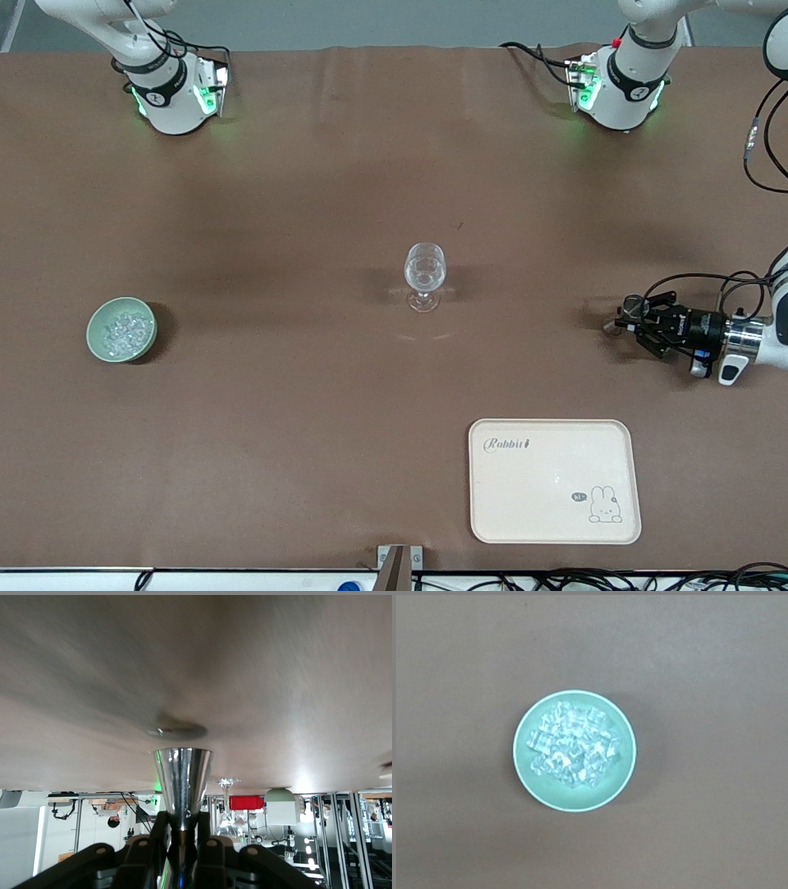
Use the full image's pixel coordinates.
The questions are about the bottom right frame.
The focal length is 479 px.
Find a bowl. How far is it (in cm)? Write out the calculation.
Position in the image: (575, 785)
Opposite edges: (512, 751), (635, 751)
Apparent size = 635 - 512 = 123 px
Real size ≈ 13.8 cm
Depth = focal length · real size / apparent size = 479 · 13.8 / 123 = 53.7 cm
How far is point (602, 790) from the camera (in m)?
0.552
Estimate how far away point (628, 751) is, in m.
0.537
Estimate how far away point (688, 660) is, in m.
0.556
